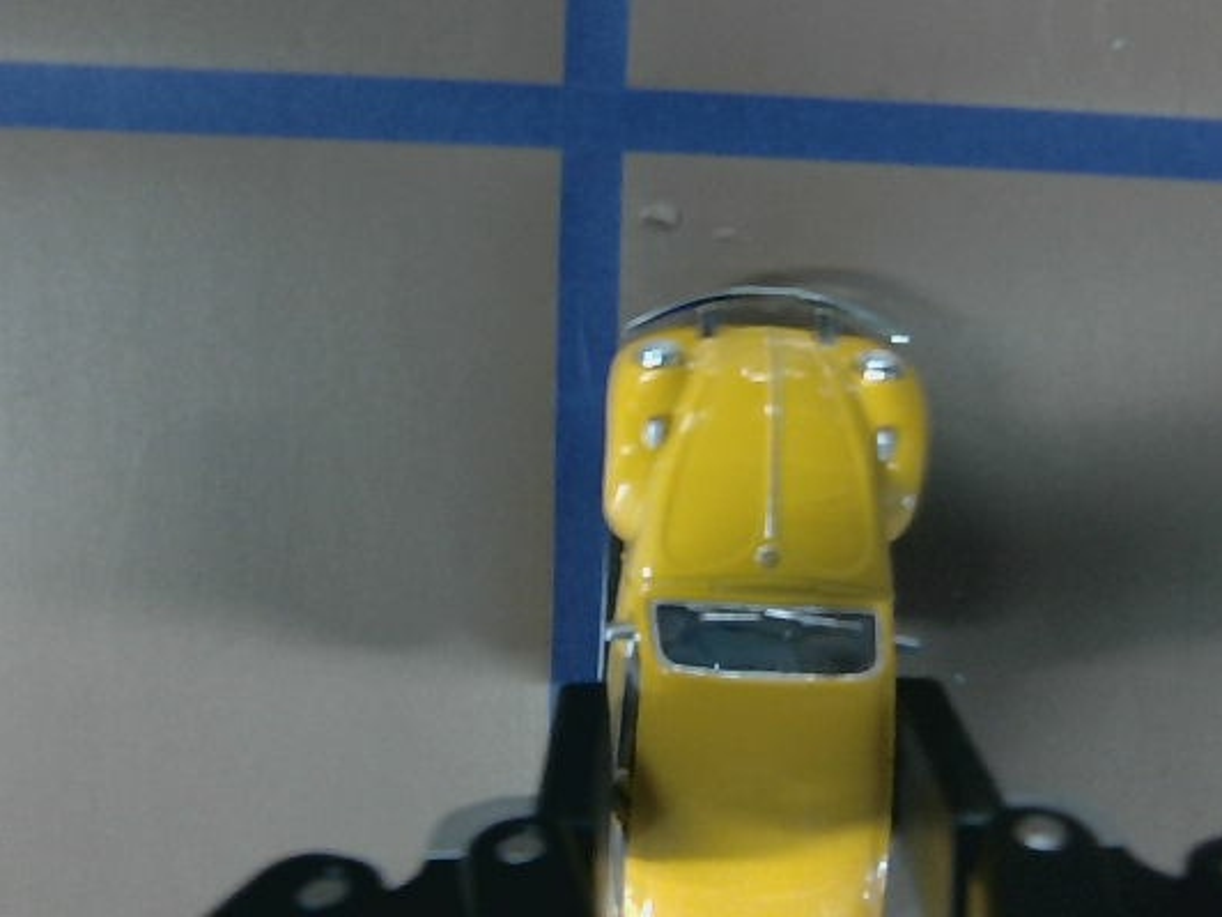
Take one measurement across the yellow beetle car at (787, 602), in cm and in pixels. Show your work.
Actual size: about 3.9 cm
Edge pixels: (614, 602), (892, 602)
Size in pixels = 892 - 614 = 278 px
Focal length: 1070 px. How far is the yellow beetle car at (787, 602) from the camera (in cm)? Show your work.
Distance from the camera = focal length * actual size / size in pixels = 1070 * 3.9 / 278 = 15.0 cm
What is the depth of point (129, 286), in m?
0.17
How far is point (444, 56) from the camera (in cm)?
17.0
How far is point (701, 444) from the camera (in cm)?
15.1
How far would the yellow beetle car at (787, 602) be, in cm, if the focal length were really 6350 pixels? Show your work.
Distance from the camera = focal length * actual size / size in pixels = 6350 * 3.9 / 278 = 89.1 cm
